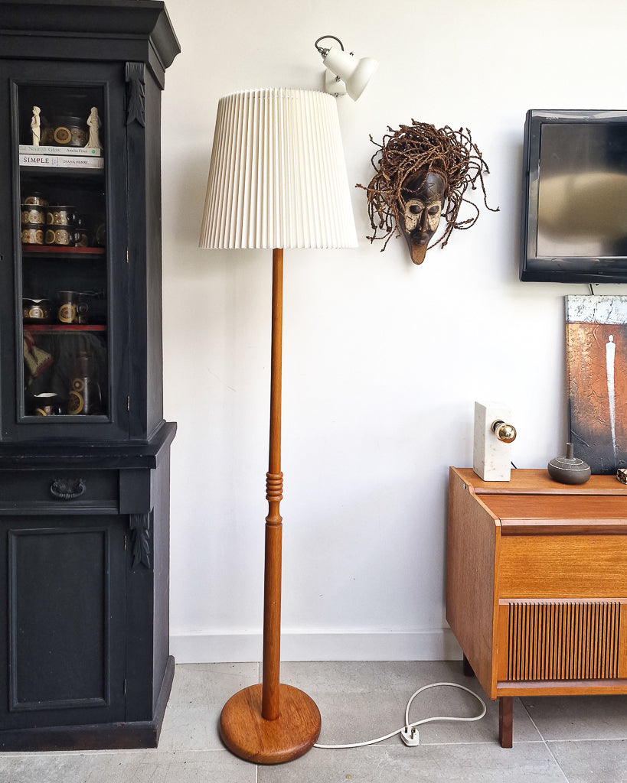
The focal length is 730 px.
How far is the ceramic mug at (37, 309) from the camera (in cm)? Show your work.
Opposite edges: (22, 310), (51, 310)
Actual span ≈ 7.7 cm
Apparent span = 51 − 22 = 29 px
Distance = focal length × actual span ÷ apparent span = 730 × 7.7 ÷ 29 = 193.8 cm
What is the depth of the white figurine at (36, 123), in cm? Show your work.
Opposite edges: (35, 106), (36, 146)
Actual span ≈ 10.5 cm
Apparent span = √((36 − 35)² + (146 − 106)²) = 40 px
Distance = focal length × actual span ÷ apparent span = 730 × 10.5 ÷ 40 = 191.6 cm
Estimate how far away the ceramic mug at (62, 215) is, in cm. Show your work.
Opposite edges: (46, 215), (75, 215)
Actual span ≈ 7.8 cm
Apparent span = 75 − 46 = 29 px
Distance = focal length × actual span ÷ apparent span = 730 × 7.8 ÷ 29 = 196.3 cm
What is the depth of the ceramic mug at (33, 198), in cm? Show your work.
Opposite edges: (21, 201), (48, 203)
Actual span ≈ 6.9 cm
Apparent span = √((48 − 21)² + (203 − 201)²) = 27 px
Distance = focal length × actual span ÷ apparent span = 730 × 6.9 ÷ 27 = 186.6 cm
